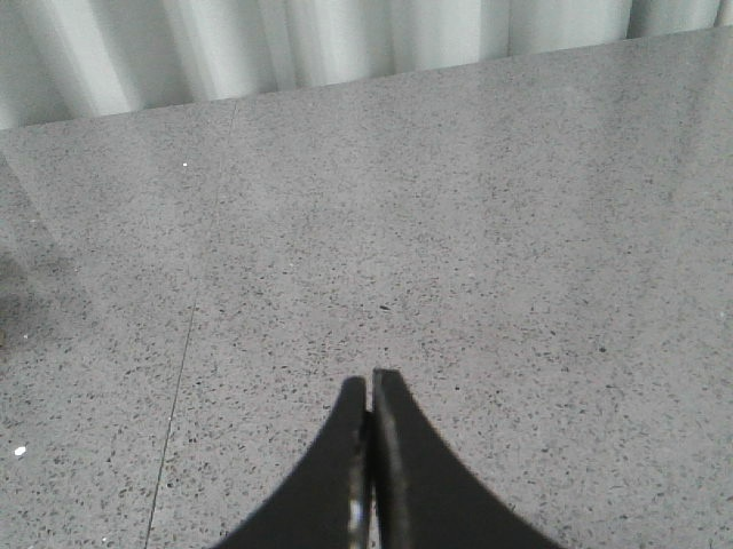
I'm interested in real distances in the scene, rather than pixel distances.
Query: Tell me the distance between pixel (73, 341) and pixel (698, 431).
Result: 35.9 cm
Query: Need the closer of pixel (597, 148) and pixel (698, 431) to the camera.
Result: Pixel (698, 431)
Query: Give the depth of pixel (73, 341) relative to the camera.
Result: 36.2 cm
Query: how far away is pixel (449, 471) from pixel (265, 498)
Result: 21.3 cm
